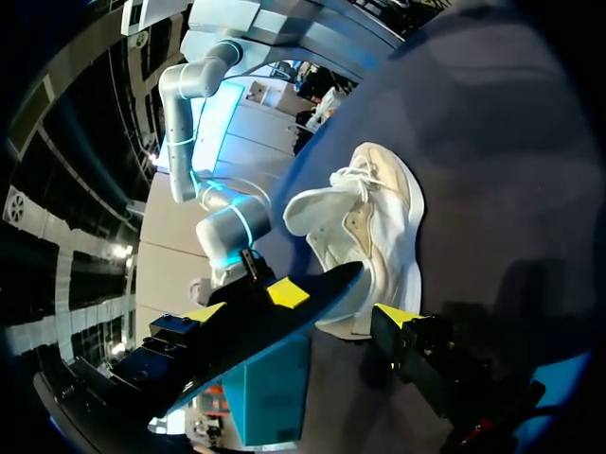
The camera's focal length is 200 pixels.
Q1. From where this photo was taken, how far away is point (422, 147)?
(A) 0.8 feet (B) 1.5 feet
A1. (A)

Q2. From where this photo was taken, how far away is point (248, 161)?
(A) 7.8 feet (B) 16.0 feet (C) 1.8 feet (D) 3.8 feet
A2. (A)

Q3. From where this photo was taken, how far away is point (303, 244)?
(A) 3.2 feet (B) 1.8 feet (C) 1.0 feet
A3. (B)

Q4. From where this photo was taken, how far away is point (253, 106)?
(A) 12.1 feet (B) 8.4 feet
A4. (B)

